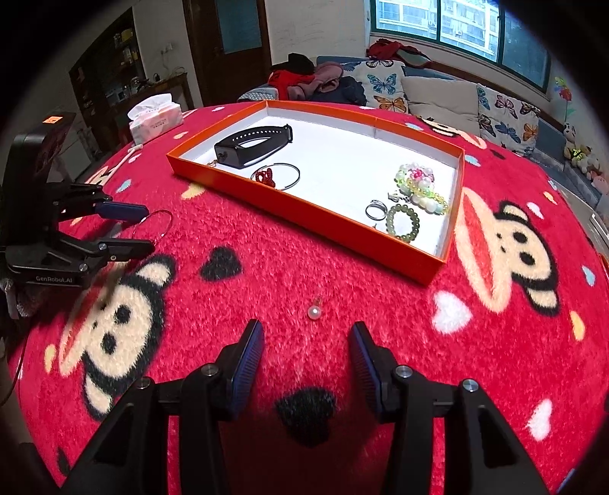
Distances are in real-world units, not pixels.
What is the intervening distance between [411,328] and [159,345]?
0.524 feet

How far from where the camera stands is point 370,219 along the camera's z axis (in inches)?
7.10

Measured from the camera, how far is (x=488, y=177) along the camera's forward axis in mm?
220

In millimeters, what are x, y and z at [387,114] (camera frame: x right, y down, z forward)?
(148, -269, 340)

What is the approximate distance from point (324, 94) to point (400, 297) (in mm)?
1474

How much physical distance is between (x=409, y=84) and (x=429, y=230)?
1.658m

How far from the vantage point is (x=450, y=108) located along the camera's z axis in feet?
3.685

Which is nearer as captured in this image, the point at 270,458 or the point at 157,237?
the point at 270,458

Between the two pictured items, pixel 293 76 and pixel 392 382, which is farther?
pixel 293 76

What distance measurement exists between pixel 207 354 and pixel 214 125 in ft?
0.935

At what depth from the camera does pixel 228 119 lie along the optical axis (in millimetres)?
273

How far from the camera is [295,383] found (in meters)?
0.114

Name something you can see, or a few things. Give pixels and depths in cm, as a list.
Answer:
- small pearl (314, 312): 13.7 cm

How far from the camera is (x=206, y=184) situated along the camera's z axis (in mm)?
218

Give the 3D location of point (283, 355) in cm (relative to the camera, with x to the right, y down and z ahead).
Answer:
(-1.2, 5.2, 12.4)

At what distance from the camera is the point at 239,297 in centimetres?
14.7

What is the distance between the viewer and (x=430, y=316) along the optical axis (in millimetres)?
132

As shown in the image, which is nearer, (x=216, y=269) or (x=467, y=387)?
(x=467, y=387)
